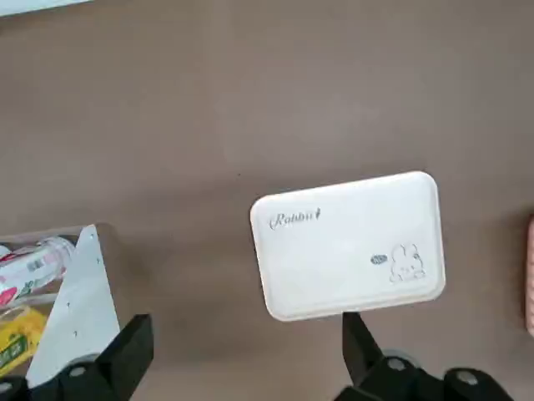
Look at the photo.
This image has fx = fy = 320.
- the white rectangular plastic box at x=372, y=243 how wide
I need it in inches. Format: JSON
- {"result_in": 12.2}
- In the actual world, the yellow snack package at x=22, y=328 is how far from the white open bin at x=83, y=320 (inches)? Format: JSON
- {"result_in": 2.9}
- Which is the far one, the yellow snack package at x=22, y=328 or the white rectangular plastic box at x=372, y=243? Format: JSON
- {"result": "white rectangular plastic box"}
